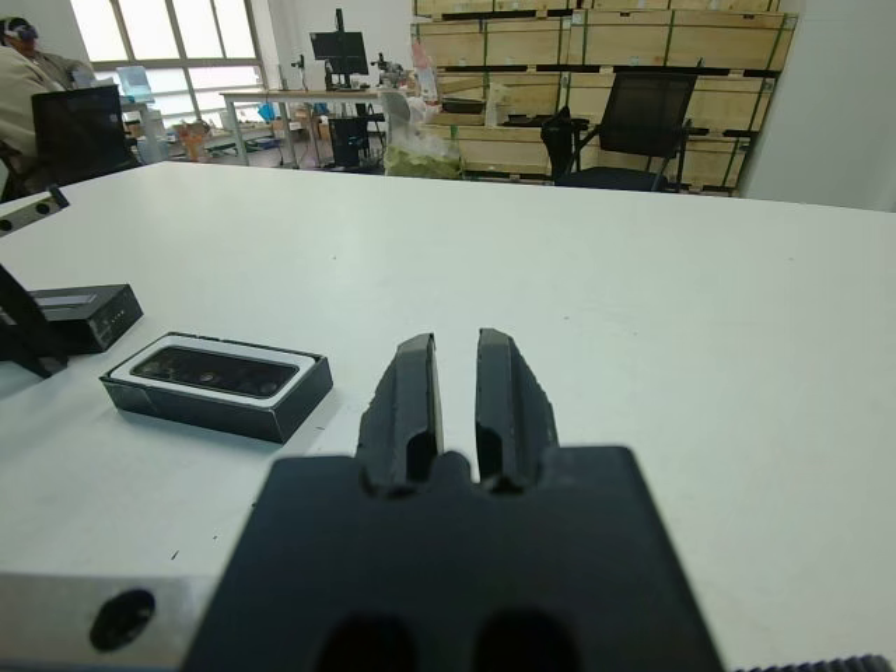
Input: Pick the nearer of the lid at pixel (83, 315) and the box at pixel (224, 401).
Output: box
